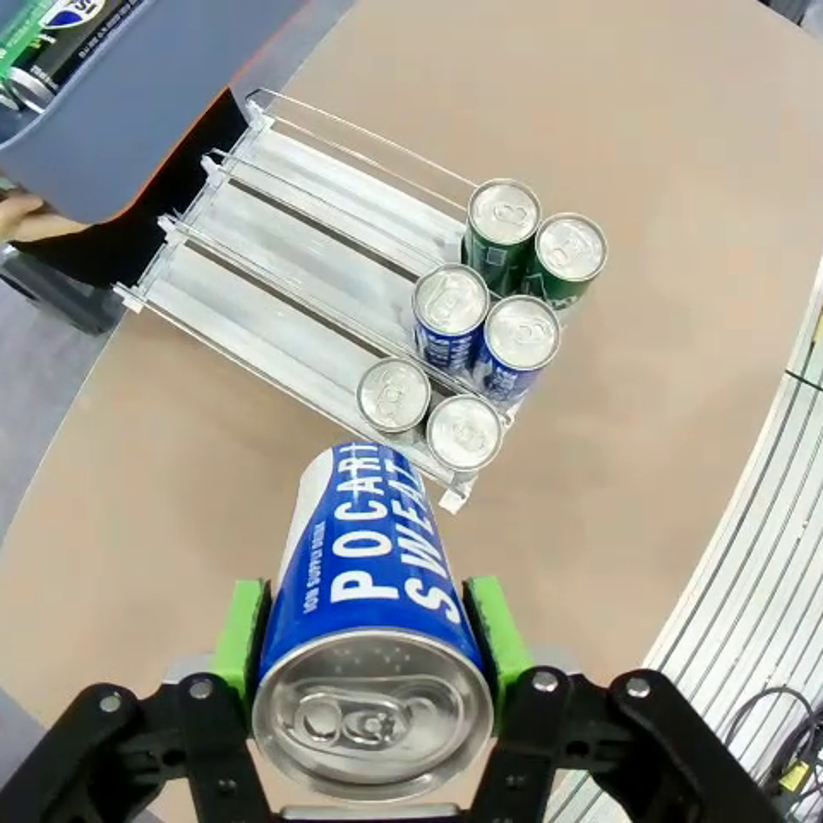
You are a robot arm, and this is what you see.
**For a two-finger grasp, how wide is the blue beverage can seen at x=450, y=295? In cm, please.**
roughly 4.6 centimetres

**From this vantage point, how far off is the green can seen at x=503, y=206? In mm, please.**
Roughly 412 millimetres from the viewpoint.

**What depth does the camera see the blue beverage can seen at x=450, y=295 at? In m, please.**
It's 0.408 metres away.

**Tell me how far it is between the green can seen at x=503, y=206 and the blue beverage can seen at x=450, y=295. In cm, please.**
Straight line: 7.8 centimetres.

